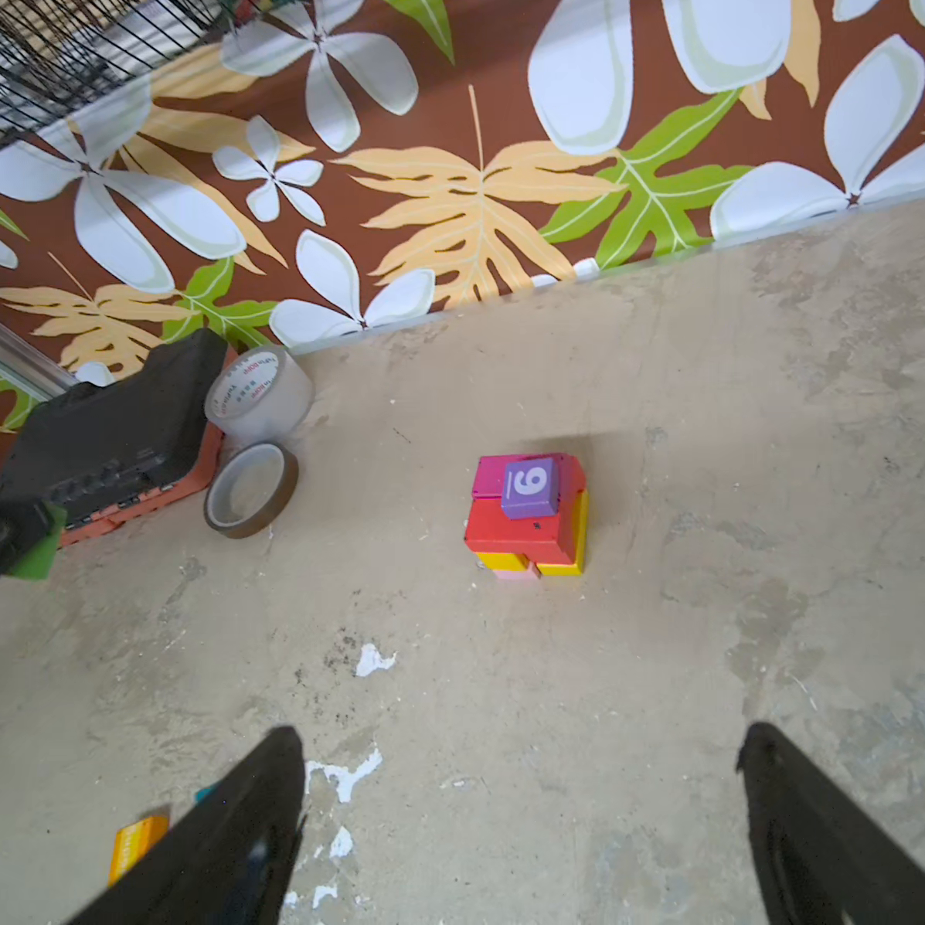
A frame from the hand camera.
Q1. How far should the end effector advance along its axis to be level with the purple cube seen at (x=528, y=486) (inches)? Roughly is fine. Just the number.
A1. 8

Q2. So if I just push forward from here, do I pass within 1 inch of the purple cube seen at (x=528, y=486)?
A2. Nope.

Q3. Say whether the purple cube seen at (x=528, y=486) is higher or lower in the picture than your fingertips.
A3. Higher.

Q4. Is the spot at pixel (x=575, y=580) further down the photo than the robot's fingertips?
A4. Nope.

